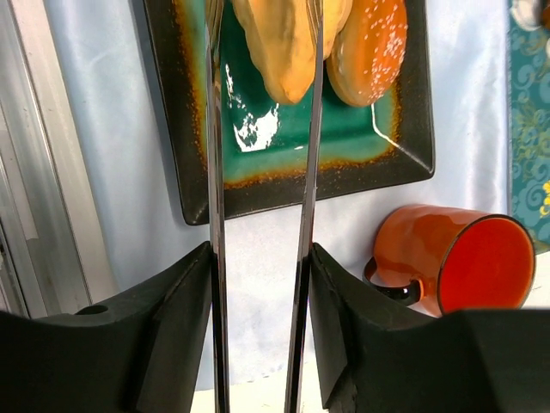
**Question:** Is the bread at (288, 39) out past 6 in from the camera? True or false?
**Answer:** true

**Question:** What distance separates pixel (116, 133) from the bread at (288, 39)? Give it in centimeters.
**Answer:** roughly 12.8 cm

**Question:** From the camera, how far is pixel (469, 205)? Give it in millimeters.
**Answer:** roughly 321 mm

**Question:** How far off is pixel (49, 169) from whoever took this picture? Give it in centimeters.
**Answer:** roughly 22.2 cm

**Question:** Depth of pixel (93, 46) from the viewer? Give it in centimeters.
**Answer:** roughly 21.5 cm

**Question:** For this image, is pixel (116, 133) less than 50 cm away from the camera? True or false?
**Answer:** true

